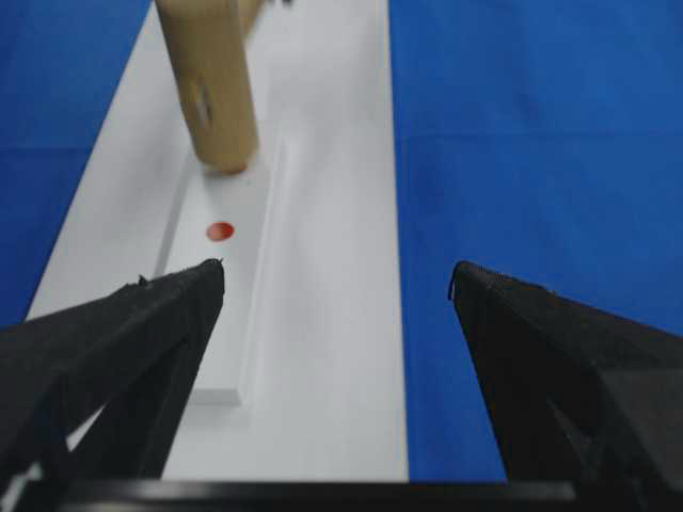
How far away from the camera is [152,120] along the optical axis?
0.528m

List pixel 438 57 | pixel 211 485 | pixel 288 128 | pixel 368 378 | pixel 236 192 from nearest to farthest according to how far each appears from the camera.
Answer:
pixel 211 485 < pixel 368 378 < pixel 236 192 < pixel 288 128 < pixel 438 57

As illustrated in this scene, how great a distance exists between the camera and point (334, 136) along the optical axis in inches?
19.93

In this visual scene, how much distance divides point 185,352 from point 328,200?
1.061 feet

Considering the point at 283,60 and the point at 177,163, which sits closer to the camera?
the point at 177,163

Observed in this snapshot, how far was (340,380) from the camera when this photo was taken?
36.8cm

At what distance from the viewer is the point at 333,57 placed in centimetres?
57.5

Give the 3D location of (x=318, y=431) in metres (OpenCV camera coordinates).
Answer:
(-0.006, 0.092, 0.349)

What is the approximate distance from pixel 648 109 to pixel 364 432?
346 millimetres

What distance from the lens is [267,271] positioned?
41.8 cm

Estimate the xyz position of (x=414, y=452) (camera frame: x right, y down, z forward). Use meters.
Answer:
(0.043, 0.101, 0.342)

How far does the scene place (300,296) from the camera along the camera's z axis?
407 millimetres

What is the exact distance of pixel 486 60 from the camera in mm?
568

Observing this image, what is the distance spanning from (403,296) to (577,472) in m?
0.290

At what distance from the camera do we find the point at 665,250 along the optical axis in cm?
42.5

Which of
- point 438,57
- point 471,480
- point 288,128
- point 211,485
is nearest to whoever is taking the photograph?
point 211,485

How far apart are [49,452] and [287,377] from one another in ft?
0.931

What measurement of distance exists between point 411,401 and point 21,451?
11.33 inches

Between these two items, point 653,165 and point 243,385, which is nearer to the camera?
point 243,385

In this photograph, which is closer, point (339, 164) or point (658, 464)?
point (658, 464)

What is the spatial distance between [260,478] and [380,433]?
64mm

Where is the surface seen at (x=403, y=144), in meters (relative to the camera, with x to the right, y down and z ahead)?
(0.054, -0.080, 0.501)

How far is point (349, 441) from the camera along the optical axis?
344mm
